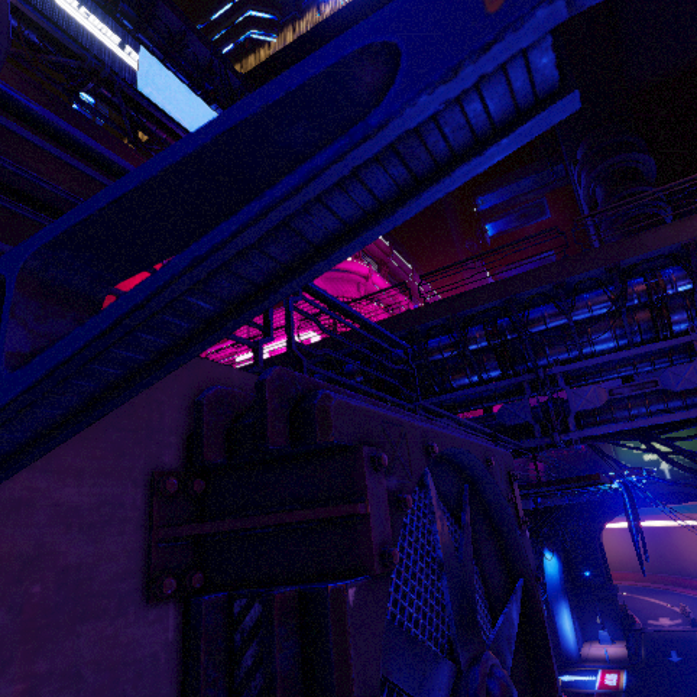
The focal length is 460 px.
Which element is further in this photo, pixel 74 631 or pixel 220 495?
pixel 220 495

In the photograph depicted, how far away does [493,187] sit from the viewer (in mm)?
68800

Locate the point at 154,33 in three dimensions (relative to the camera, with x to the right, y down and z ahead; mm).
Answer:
(-13091, -21411, 33715)

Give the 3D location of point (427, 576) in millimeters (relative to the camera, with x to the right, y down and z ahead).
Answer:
(660, 1880, 3696)

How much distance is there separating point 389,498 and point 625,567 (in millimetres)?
83283

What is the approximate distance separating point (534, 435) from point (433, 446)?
13422mm

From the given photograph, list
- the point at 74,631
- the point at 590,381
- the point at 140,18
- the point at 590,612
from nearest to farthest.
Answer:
the point at 74,631
the point at 590,381
the point at 140,18
the point at 590,612

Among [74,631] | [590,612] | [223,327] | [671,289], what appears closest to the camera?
[223,327]

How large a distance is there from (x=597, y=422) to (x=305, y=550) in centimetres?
1449

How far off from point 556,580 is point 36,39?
5182 cm

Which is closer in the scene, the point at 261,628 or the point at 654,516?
the point at 261,628

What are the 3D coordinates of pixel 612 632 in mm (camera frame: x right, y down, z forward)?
(23866, 25667, 38941)

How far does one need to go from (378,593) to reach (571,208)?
69249 millimetres

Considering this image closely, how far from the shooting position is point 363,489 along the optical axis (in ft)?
7.70

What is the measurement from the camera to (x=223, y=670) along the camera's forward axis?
215 centimetres

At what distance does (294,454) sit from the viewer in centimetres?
249

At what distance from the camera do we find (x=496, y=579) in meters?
4.96

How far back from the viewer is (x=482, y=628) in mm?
4452

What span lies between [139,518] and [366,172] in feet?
7.59

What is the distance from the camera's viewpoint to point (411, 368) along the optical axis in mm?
6588

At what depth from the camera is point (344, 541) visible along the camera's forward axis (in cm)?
230

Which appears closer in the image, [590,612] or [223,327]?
[223,327]

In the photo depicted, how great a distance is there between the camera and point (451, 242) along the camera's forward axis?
217ft
